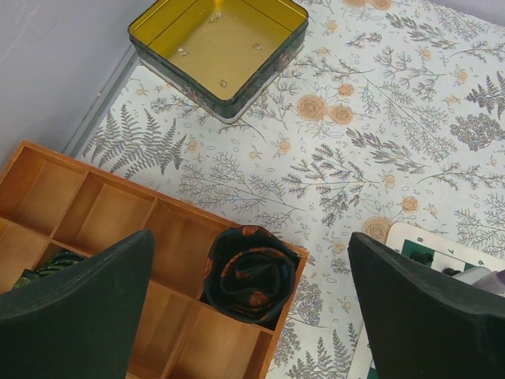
Determine if the end effector, advanced 0.14 m along its pointing direction, would still be short of the floral table cover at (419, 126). True or false? Answer: True
Give the lateral move that would center the gripper on the dark cloth at (250, 268). I need it in meters. Answer: About 0.006 m left, I think.
Is the wooden tray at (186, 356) on the left or right of the gripper as seen in the photo? Answer: That's left.
Report the distance the wooden tray lies ahead of the fingertips along the gripper's heading. I need it in meters. Answer: 0.023 m ahead.
how far left or right do the fingers have to go to be in line with the floral table cover
I need it in meters. Answer: 0.215 m right.
How far away from the viewer does the dark cloth at (250, 268) sit, in meters? Answer: 0.344 m or so.
